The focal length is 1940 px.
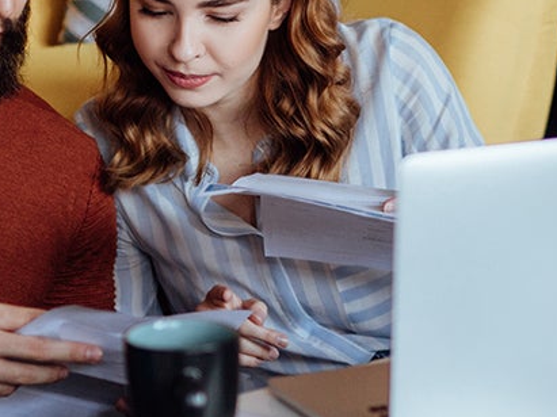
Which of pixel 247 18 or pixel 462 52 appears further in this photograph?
pixel 462 52

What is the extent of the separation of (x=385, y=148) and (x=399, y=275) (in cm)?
80

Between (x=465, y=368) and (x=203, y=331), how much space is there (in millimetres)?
150

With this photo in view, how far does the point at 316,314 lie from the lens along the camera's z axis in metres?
1.71

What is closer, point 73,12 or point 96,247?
point 96,247

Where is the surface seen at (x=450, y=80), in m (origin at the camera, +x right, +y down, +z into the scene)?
(0.17, -0.13, 1.91)

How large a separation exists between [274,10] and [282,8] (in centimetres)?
2

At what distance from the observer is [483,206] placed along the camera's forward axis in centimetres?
104

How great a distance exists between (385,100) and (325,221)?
440 mm

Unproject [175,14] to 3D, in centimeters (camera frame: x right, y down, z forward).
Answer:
(-9, -17, 168)

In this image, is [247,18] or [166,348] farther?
[247,18]

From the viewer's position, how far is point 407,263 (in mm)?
1036

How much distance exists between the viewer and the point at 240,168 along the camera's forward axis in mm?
1758

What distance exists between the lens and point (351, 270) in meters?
1.68

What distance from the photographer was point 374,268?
157 centimetres

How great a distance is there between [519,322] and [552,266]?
37mm

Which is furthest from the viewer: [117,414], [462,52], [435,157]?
[462,52]

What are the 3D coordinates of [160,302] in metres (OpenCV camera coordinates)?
(-0.11, 0.09, 1.83)

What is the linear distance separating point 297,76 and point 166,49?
16cm

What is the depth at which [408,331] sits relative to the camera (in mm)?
1054

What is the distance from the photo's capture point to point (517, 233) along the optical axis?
3.44ft

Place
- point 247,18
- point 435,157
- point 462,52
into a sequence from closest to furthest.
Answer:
1. point 435,157
2. point 247,18
3. point 462,52

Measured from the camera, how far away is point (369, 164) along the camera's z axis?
1.82m
